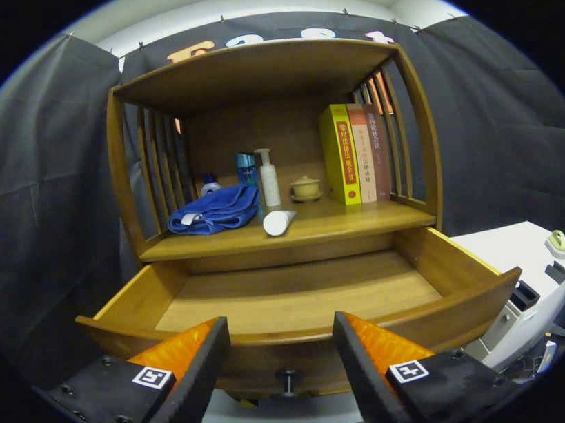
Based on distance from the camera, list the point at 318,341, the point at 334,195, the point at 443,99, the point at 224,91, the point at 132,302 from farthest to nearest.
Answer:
the point at 443,99, the point at 334,195, the point at 224,91, the point at 132,302, the point at 318,341

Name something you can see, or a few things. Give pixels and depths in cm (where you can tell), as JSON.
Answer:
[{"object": "open drawer", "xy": [301, 298], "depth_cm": 37.6}, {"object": "drawer knob", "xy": [287, 382]}]

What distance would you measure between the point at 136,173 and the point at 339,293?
958 millimetres

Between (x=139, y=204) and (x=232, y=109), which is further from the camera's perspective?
(x=139, y=204)

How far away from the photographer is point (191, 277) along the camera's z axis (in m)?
0.502

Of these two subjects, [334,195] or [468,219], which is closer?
[334,195]

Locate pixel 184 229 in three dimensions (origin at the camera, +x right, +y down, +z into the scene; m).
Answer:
(-0.210, 0.042, 0.451)

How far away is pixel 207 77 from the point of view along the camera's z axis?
1.199 ft

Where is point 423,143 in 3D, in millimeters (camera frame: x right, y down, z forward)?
(243, -141, 321)

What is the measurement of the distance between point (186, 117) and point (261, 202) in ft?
1.309

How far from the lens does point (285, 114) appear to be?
2.076ft

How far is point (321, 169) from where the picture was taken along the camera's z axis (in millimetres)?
672

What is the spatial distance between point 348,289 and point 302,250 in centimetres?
14.8

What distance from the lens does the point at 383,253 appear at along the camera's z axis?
19.05 inches

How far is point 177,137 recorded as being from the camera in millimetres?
592

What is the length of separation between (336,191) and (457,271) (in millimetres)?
387

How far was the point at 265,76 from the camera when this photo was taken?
421mm

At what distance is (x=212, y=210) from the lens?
44.7 cm
